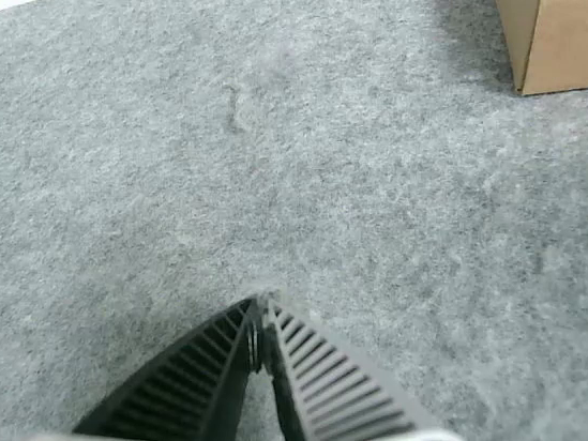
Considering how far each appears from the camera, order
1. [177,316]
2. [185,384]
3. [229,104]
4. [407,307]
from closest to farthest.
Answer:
[185,384]
[407,307]
[177,316]
[229,104]

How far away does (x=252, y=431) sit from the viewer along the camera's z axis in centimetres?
17.8

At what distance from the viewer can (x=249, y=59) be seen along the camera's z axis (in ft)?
1.01

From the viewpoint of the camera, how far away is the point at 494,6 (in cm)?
27.8

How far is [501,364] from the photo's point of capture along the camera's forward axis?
171 mm

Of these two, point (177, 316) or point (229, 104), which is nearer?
point (177, 316)

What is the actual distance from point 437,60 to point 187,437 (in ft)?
0.79

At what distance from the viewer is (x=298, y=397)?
0.09 meters

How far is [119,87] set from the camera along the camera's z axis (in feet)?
1.06

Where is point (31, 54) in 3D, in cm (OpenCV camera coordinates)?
(-20.7, -13.1, 37.9)

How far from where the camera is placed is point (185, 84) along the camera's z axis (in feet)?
1.01

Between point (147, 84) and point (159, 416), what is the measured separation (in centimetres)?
27.2

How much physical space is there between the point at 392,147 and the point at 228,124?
0.10 metres

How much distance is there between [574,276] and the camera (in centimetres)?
18.3

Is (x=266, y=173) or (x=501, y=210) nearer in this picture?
(x=501, y=210)

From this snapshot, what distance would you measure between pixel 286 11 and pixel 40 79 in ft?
0.61

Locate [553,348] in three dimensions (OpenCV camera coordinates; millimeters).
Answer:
(90, 44, 170)
